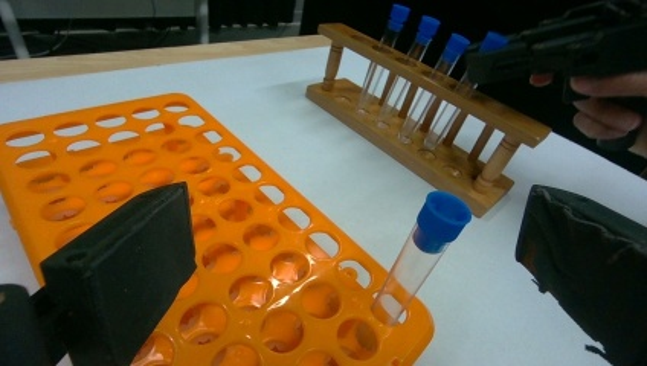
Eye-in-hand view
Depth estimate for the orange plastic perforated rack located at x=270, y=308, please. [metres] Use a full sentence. The orange plastic perforated rack located at x=270, y=308 is at a depth of 0.141 metres.
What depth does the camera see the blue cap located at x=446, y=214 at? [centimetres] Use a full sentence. The range from the camera to the blue cap located at x=446, y=214 is 11.5 centimetres.
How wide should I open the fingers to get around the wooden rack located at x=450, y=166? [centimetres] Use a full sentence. The wooden rack located at x=450, y=166 has a width of 8.6 centimetres.
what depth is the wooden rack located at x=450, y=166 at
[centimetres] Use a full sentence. Relative to the camera, the wooden rack located at x=450, y=166 sits at a depth of 32.5 centimetres.
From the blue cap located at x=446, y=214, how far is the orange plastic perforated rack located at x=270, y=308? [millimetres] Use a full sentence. Measured point to point, the blue cap located at x=446, y=214 and the orange plastic perforated rack located at x=270, y=308 are 82 millimetres apart.
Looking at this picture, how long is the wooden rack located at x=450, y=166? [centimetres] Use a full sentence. Lengthwise, the wooden rack located at x=450, y=166 comes in at around 21.3 centimetres.
